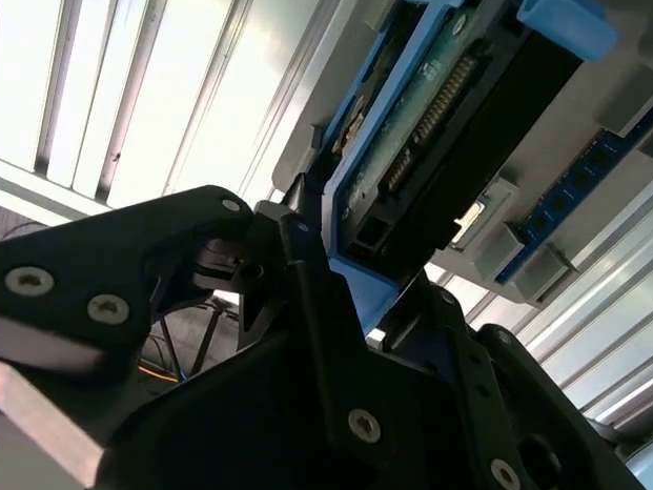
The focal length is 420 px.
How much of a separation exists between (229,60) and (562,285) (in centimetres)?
24.8

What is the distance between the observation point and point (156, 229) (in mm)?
87

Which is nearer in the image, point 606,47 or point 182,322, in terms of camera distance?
point 606,47

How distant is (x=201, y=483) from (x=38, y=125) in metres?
0.28

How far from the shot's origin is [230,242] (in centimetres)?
10.2

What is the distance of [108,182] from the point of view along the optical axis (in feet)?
0.90

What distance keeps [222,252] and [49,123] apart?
0.726 feet

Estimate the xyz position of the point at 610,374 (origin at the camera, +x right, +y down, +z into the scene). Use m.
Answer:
(0.243, 0.111, 0.356)

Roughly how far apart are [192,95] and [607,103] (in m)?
0.23

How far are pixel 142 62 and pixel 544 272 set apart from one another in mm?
279

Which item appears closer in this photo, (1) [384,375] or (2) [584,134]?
(1) [384,375]

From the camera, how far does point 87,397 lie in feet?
0.20

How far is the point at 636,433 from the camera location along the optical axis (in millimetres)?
392

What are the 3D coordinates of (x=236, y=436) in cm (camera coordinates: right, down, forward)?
(-1.3, 2.8, 6.1)

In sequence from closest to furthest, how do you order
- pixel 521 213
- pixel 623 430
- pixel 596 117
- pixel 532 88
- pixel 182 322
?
pixel 532 88, pixel 596 117, pixel 521 213, pixel 623 430, pixel 182 322

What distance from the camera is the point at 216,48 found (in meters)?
0.23

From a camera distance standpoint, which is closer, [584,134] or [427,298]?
[427,298]

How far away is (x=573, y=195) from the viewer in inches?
9.45

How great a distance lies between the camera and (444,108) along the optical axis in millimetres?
92

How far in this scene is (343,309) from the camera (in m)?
0.09

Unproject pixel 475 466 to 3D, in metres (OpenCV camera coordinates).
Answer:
(0.024, 0.036, 0.067)

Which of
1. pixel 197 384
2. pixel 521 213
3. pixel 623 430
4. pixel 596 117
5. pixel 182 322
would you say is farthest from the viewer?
pixel 182 322

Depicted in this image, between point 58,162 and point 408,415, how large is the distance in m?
0.28
